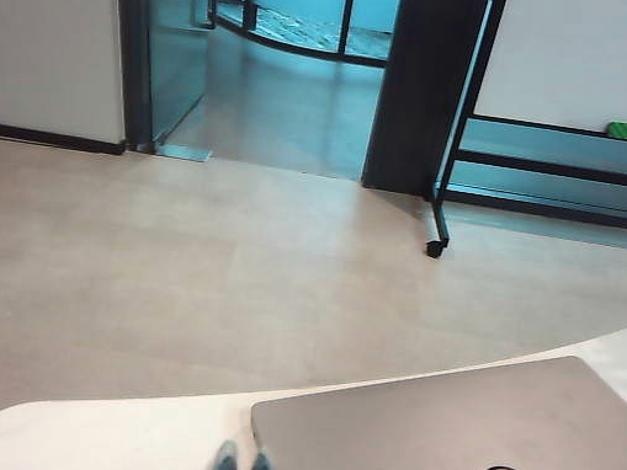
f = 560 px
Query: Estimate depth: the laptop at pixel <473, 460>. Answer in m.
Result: 0.412
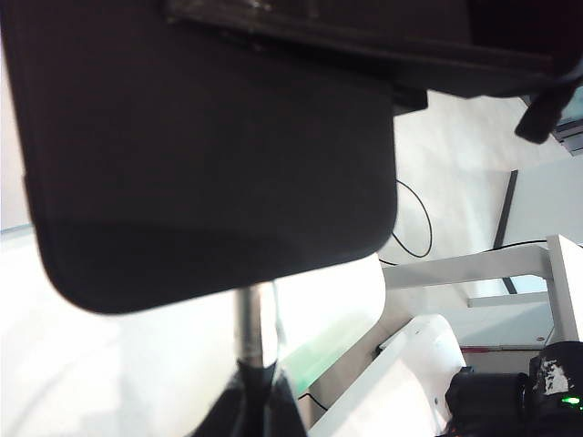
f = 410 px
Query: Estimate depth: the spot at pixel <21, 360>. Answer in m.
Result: 0.210
